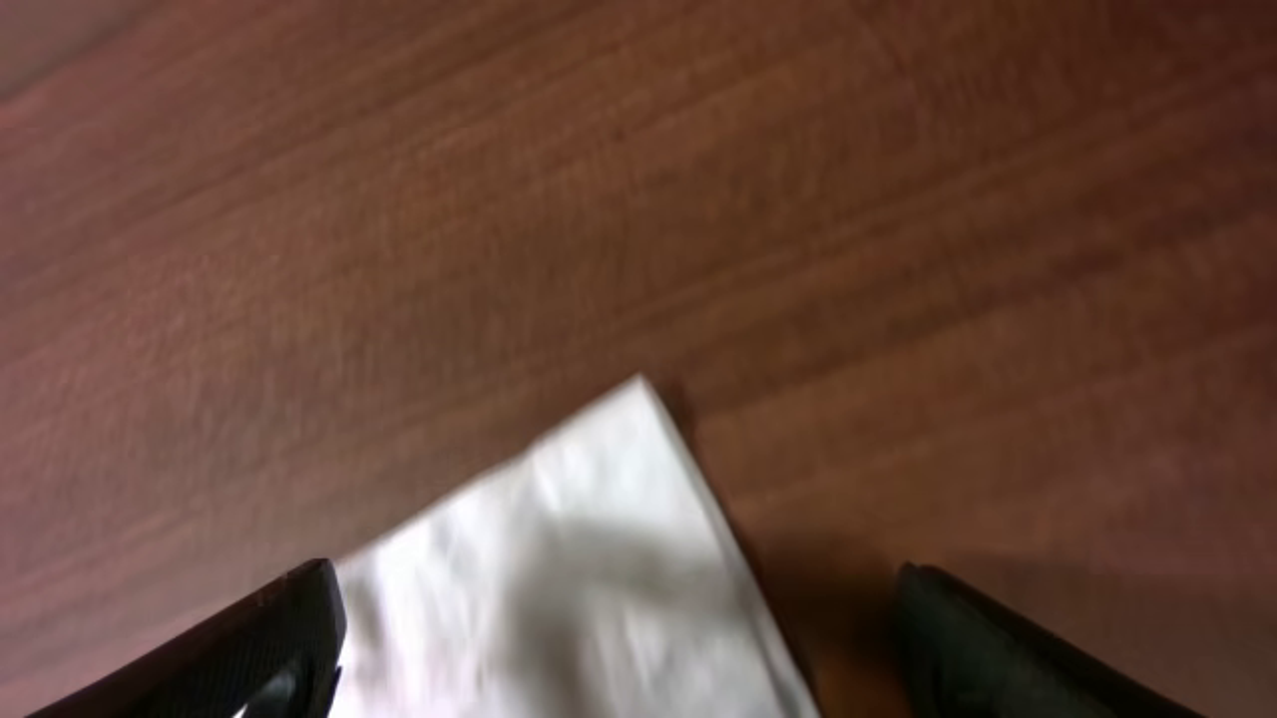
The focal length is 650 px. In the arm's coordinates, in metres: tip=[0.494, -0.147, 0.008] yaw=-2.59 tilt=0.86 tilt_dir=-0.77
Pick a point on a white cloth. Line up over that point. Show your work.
White cloth: pixel (555, 601)
Going straight down, the gripper lands at: (662, 600)
Offset right in the picture ≈ -0.020 m
Offset up in the picture ≈ 0.000 m
Picture right, in the arm's axes = (cos(yaw), sin(yaw)) = (cos(-2.59), sin(-2.59)) = (-0.852, -0.524)
Picture up, in the arm's axes = (-sin(yaw), cos(yaw)) = (0.524, -0.852)
Move = offset right × picture right + offset up × picture up = -0.020 × (-0.852, -0.524) + 0.000 × (0.524, -0.852) = (0.017, 0.010) m
Goal = tip + move = (0.494, -0.147) + (0.017, 0.010) = (0.511, -0.137) m
Length of the move = √(0.017² + 0.010²) = 0.01972 m
Lined up before moving (within 0.02 m)? 0.01972 < 0.02, so yes
